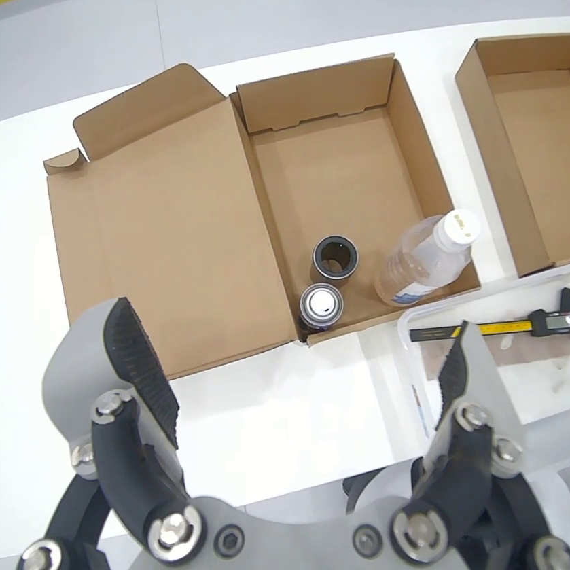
depth order the black sleeve at x=337, y=259 vs the spray can at x=320, y=303 - farther ... The black sleeve.
Distance (the black sleeve at x=337, y=259, the digital caliper at x=510, y=325) ... 24 centimetres.
sensor-to-digital caliper at x=510, y=325 distance ... 42 centimetres.
